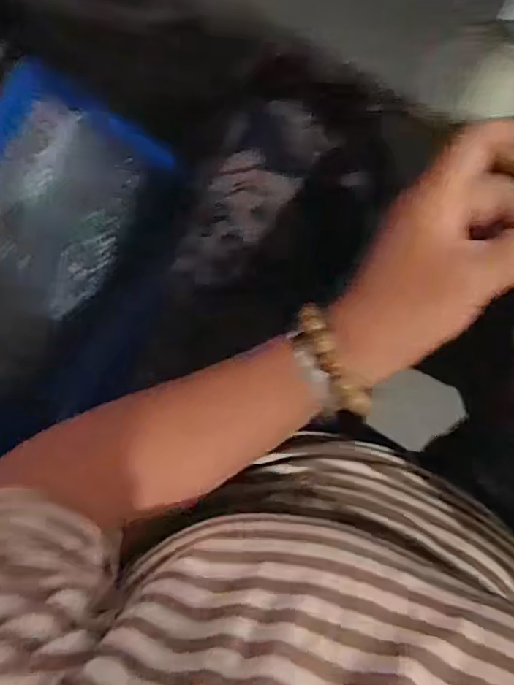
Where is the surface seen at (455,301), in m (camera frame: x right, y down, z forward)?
(0.095, -0.021, 0.280)

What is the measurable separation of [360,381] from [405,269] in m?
0.06

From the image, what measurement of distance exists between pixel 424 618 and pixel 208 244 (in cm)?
27.9

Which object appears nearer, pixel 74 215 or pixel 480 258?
pixel 480 258

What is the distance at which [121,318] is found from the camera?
663 millimetres

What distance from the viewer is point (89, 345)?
2.207 feet

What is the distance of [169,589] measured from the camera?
0.26 m

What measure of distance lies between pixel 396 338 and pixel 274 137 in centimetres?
18.9

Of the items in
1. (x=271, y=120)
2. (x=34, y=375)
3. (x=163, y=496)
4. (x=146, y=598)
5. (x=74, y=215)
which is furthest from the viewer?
(x=34, y=375)

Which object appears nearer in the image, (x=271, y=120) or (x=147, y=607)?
(x=147, y=607)

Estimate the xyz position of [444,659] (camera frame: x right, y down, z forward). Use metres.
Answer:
(0.081, 0.136, 0.258)

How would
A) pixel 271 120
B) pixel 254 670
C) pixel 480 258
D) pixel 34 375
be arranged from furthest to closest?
1. pixel 34 375
2. pixel 271 120
3. pixel 480 258
4. pixel 254 670

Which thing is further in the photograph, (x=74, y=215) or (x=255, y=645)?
(x=74, y=215)

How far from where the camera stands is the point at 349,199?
1.390 ft

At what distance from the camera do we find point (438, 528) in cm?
39.8

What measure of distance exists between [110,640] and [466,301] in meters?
0.21

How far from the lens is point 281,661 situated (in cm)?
23.3

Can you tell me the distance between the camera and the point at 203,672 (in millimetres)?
222

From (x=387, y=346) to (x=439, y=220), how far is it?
0.07 metres

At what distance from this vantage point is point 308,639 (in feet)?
0.80

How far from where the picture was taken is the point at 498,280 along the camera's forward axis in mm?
281

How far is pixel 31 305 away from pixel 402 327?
0.48 metres

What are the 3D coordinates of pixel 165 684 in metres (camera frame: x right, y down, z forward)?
(-0.033, 0.122, 0.214)
